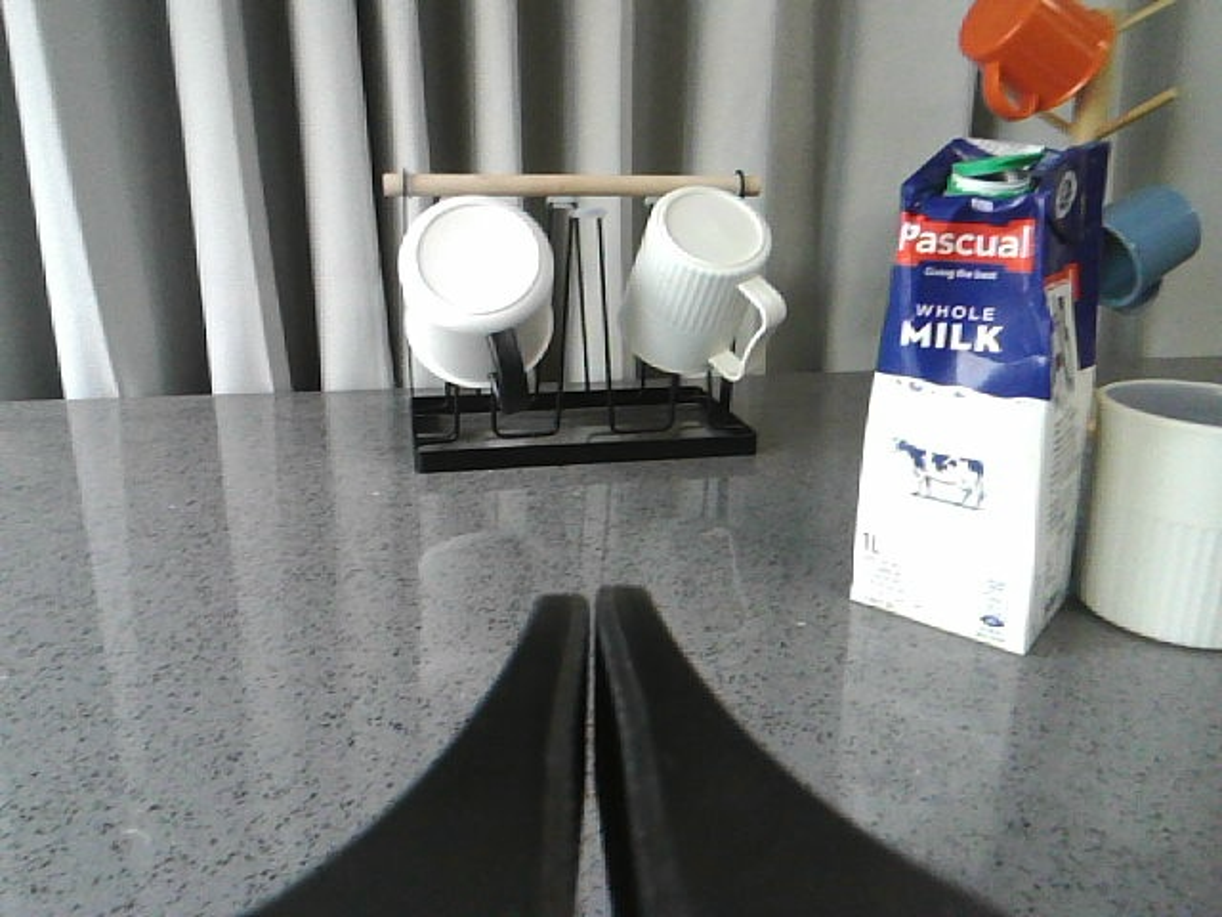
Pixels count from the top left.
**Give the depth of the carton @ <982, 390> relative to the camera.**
about 36.6 cm

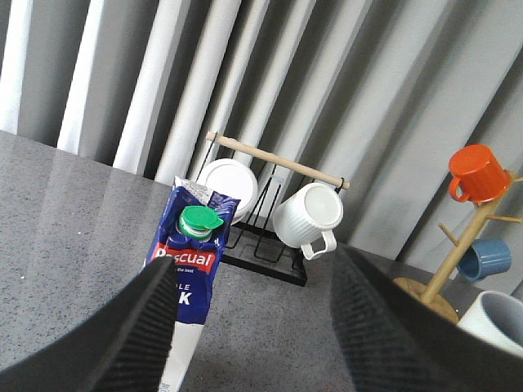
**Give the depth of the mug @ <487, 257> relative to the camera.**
about 71.4 cm

